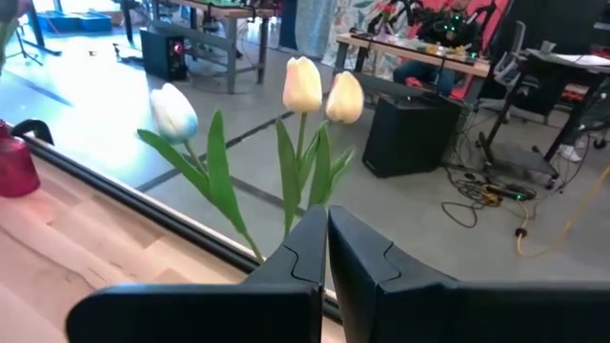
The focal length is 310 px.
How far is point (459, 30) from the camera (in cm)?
253.4
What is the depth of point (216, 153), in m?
0.240
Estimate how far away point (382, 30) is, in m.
2.737
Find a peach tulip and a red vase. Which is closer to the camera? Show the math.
Peach tulip: pixel (346, 98), depth ≈ 28.6 cm
Red vase: pixel (20, 180), depth ≈ 51.6 cm
Comparison: 28.6 < 51.6
Closer to the camera: peach tulip
